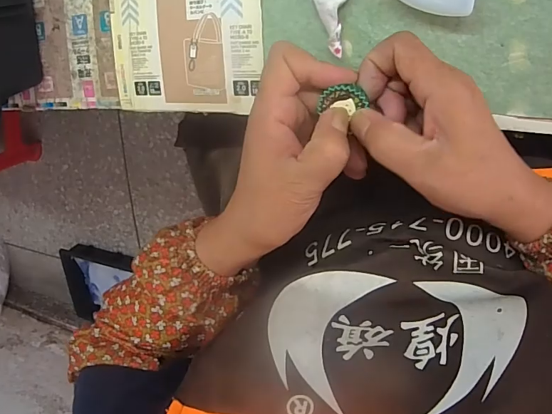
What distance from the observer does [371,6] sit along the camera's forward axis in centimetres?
28.2

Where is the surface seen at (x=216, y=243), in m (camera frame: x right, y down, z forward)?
(-0.041, 0.025, 0.298)

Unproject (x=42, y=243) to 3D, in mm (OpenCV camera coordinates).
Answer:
(-993, 176, 1680)

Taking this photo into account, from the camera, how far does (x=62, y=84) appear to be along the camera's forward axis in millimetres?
390

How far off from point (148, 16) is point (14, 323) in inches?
72.33

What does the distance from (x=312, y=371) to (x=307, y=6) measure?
0.245 metres

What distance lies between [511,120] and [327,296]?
18.5 centimetres

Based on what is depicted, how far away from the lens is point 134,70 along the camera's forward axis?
0.356 m

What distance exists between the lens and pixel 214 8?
1.024ft

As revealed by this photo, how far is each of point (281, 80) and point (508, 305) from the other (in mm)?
194

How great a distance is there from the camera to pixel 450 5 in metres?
0.246

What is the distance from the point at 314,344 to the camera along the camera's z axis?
0.832ft

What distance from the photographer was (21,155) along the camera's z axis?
1348 millimetres

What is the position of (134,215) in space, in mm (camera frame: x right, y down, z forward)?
(-479, 36, 1442)

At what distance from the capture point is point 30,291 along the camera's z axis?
1.814m

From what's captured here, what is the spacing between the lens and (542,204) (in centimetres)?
23.2
